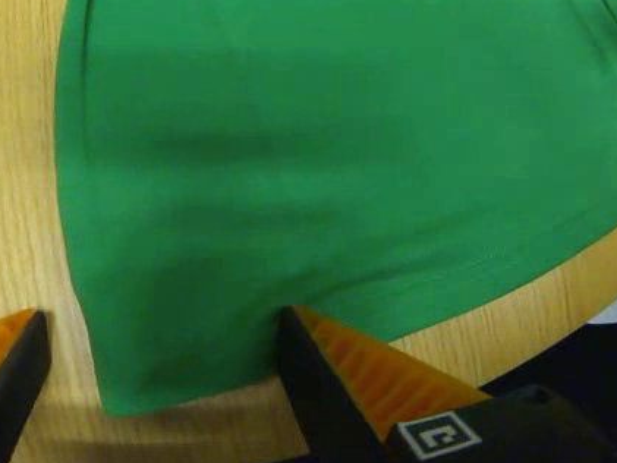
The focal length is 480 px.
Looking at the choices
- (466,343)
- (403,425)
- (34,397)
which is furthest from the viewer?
(466,343)

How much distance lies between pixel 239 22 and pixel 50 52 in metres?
0.076

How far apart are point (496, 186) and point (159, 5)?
16.2 cm

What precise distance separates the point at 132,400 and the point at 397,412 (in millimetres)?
83

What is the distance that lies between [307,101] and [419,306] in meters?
0.095

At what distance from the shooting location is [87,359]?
134 mm

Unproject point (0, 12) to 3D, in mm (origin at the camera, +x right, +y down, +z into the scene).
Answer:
(-120, -97, 137)

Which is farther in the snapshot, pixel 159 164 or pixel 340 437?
pixel 159 164

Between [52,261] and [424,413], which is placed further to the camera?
[52,261]

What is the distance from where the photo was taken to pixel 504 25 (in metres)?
0.209

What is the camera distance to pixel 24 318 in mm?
123

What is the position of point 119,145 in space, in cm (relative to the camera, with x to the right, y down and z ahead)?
(-6.2, -3.1, 14.3)

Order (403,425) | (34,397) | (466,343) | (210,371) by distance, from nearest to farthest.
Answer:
(403,425), (34,397), (210,371), (466,343)

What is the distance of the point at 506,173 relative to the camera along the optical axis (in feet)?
0.622

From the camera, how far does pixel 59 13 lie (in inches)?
5.73

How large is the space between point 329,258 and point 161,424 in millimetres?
84

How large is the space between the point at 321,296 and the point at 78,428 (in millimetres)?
95

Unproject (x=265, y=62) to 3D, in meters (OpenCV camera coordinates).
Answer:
(-0.014, -0.072, 0.165)

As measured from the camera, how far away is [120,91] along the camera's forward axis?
14.6 cm

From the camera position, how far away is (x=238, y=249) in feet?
0.496

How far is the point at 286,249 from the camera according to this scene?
0.156 metres

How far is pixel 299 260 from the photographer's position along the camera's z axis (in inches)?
6.20

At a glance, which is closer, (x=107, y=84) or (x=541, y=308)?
(x=107, y=84)
